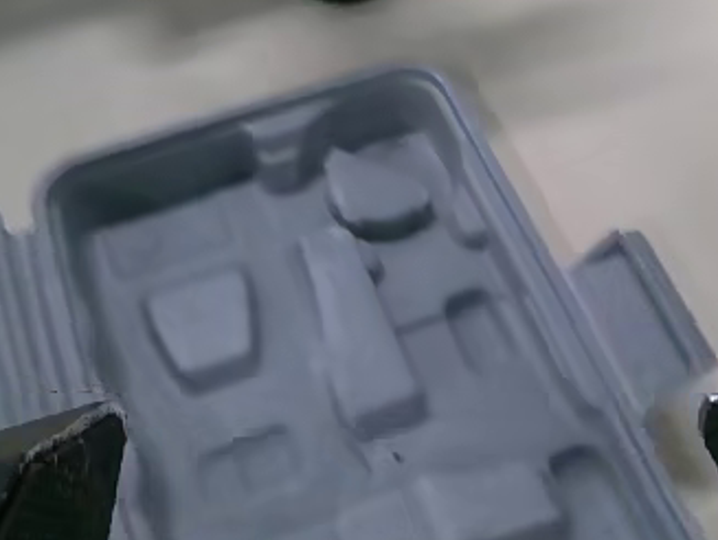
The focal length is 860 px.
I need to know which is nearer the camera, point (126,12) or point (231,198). point (231,198)
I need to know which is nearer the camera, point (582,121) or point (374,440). point (374,440)
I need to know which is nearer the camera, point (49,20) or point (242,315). point (242,315)
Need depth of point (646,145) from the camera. 25.4 centimeters
